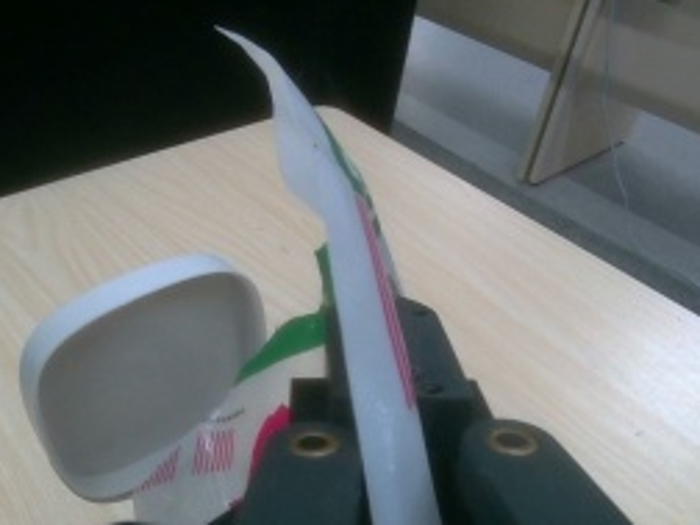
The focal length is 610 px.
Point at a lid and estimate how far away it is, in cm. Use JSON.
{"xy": [137, 351], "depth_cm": 17.0}
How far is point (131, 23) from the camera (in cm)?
81.5
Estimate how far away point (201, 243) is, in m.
0.466
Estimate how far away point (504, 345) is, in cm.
41.0
